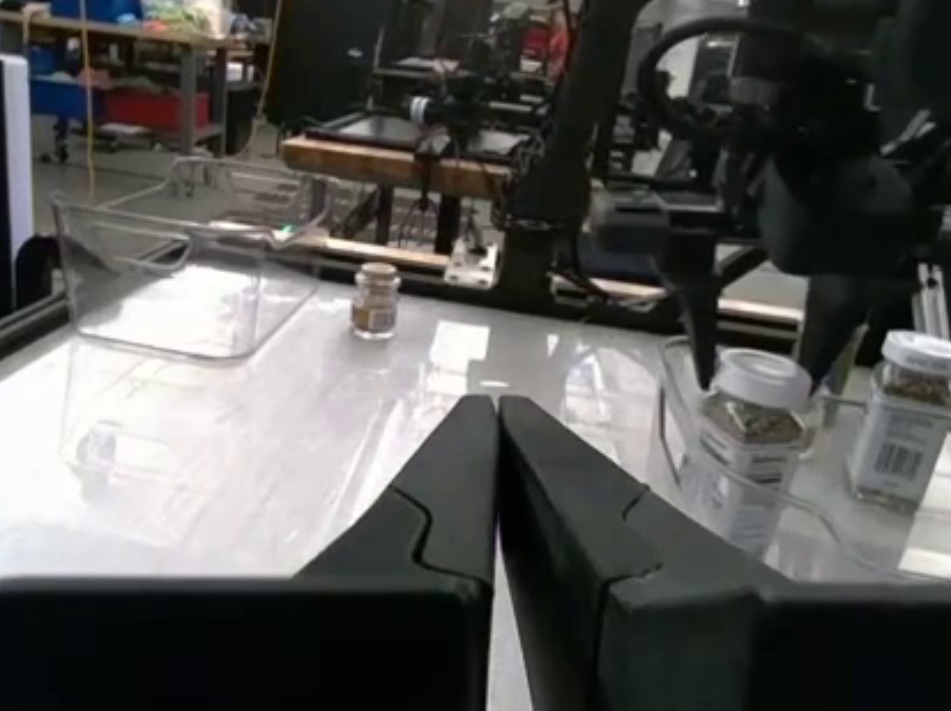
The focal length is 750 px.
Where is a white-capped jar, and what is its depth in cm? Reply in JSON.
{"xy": [913, 401], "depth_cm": 46.2}
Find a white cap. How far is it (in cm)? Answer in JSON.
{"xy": [758, 376], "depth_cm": 34.7}
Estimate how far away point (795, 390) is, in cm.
34.2
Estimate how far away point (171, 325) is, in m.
0.612
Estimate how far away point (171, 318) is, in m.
0.628
